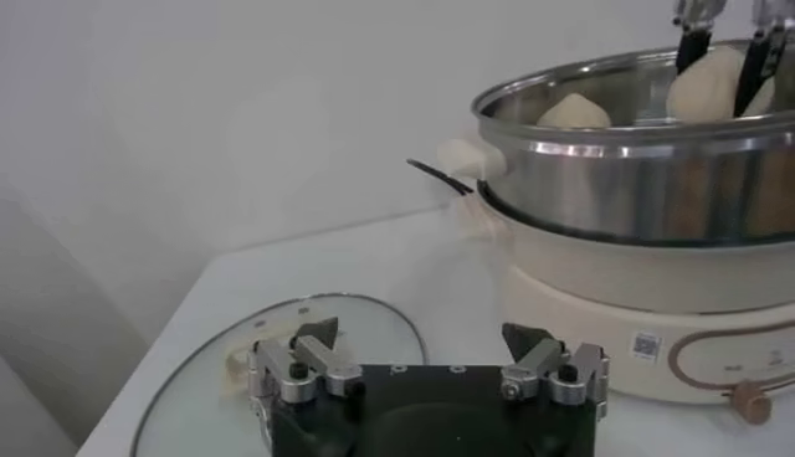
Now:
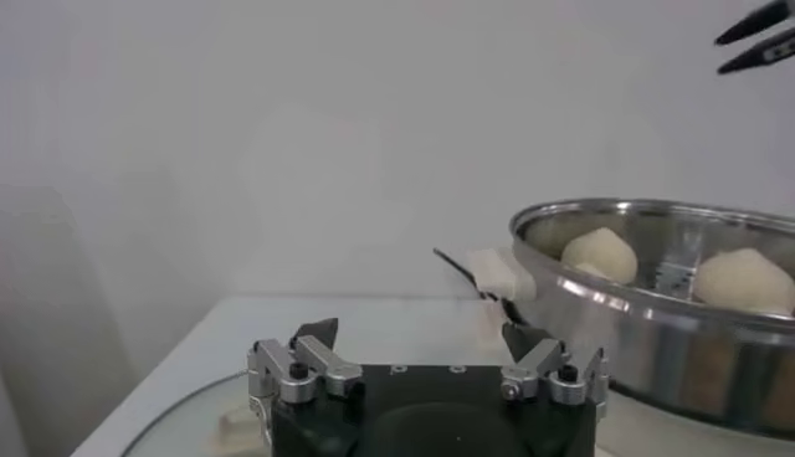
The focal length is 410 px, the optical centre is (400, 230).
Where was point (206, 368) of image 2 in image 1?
[207, 323]
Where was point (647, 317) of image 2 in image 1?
[623, 156]
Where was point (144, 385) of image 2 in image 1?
[151, 351]
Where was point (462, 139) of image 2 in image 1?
[413, 37]
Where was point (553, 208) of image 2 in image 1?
[515, 85]
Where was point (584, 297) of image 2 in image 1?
[558, 154]
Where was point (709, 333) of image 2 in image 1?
[685, 156]
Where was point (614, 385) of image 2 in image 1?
[599, 236]
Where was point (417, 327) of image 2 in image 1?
[407, 241]
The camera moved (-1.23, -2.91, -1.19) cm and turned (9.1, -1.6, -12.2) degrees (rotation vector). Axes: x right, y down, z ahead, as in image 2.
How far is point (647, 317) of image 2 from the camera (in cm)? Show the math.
Same point in image 1: (623, 156)
Lens distortion: small
Corrected for the turn = (623, 156) rotated by (-9.1, 1.6, 12.2) degrees = (640, 271)
Shift in y = 271 - 317 = -46 px
Pixels from centre = 271 - 230 = 41 px
Depth = (focal length · move down - pixels from centre · move ahead) / shift = (410 · (-2.91) - 41 · (-1.19)) / (-46) = (-1193.1 - (-48.79)) / (-46) = -1144.31 / (-46) = 24.9 cm
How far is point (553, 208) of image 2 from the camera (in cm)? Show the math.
Same point in image 1: (515, 85)
Lens distortion: small
Corrected for the turn = (515, 85) rotated by (-9.1, 1.6, 12.2) degrees = (543, 181)
Shift in y = 181 - 208 = -27 px
Pixels from centre = 181 - 230 = -49 px
Depth = (focal length · move down - pixels from centre · move ahead) / shift = (410 · (-2.91) - (-49) · (-1.19)) / (-27) = (-1193.1 - 58.31) / (-27) = -1251.41 / (-27) = 46.3 cm
